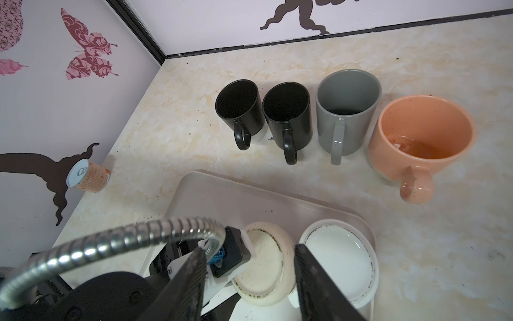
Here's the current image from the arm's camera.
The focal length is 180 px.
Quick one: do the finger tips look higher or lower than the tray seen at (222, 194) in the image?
In the image, the finger tips appear lower than the tray seen at (222, 194).
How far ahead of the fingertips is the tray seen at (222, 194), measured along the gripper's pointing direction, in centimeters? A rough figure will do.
24cm forward.
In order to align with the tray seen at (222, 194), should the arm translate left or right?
From what I can see, left.
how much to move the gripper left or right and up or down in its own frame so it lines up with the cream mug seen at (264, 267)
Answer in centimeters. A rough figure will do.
You'd move 2cm right and 11cm down.
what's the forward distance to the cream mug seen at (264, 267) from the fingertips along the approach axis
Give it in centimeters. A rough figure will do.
Approx. 6cm.
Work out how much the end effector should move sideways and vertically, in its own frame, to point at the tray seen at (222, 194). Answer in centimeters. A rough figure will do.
It's 5cm left and 15cm down in the gripper's frame.
